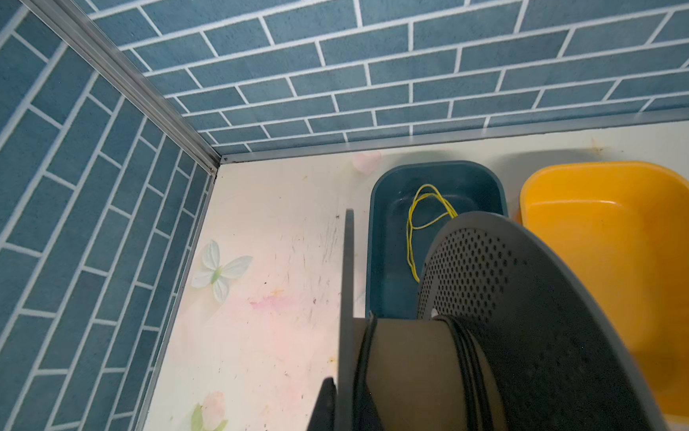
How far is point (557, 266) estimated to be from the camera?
7.9 centimetres

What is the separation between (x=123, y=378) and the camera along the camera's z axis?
1.335 feet

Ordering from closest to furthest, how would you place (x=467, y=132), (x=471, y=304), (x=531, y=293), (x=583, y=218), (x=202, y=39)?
(x=531, y=293)
(x=471, y=304)
(x=583, y=218)
(x=202, y=39)
(x=467, y=132)

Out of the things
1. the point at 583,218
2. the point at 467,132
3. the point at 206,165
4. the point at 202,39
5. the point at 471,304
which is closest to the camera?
the point at 471,304

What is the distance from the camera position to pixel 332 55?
393mm

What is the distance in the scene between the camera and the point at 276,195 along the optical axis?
50.1 cm

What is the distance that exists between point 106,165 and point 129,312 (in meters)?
0.22

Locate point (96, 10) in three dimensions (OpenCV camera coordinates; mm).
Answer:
(-332, -256, 372)

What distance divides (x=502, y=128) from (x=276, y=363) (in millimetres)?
504

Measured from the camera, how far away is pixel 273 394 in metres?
0.35

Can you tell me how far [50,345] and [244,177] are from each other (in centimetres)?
35.5

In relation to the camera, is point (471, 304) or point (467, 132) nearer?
point (471, 304)

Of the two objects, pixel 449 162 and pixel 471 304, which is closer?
pixel 471 304

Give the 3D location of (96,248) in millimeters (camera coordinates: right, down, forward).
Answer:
(-368, 45, 387)

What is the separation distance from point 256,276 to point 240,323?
7.2cm

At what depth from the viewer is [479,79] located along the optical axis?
0.40 m

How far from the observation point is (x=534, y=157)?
16.18 inches

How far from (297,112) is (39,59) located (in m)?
0.33

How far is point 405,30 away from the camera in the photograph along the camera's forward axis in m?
0.36

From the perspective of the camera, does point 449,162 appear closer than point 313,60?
Yes

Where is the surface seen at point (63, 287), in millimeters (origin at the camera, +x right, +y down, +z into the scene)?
(-376, 89, 345)

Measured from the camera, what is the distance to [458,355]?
110 mm

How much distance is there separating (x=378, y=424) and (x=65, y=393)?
0.50 metres
